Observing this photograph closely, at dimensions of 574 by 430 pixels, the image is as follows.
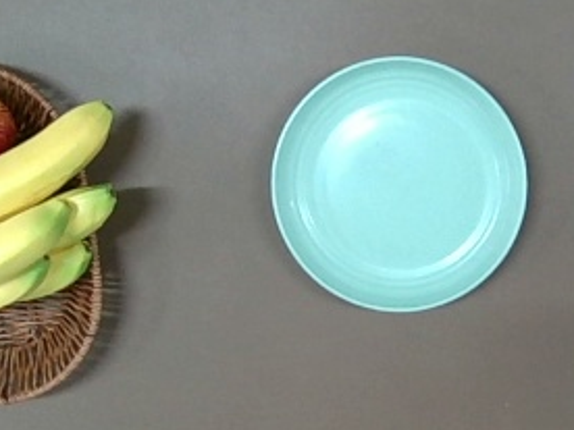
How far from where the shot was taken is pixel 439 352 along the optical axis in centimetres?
65.8

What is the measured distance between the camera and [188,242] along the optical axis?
686 mm

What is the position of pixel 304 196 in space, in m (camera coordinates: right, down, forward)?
(0.016, -0.014, 0.651)

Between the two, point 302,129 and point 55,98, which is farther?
point 55,98

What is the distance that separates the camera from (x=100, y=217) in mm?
631

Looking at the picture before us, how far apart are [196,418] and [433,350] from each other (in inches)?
8.42

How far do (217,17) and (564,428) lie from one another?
1.445ft

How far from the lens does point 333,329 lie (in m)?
0.672

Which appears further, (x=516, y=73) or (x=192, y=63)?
(x=192, y=63)

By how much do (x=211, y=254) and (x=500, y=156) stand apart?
9.83 inches

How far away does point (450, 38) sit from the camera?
24.63 inches

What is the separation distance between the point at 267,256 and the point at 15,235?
190mm

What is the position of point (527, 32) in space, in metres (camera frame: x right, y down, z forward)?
(0.187, -0.142, 0.614)

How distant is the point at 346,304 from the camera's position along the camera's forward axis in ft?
2.190

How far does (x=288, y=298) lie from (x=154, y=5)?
0.843 feet

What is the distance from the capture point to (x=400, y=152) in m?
0.639

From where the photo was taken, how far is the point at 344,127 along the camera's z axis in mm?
644

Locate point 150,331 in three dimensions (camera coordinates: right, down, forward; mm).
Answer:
(-113, 100, 702)

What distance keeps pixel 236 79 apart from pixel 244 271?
0.156 meters

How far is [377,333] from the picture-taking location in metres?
0.665

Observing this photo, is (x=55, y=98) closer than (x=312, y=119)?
No
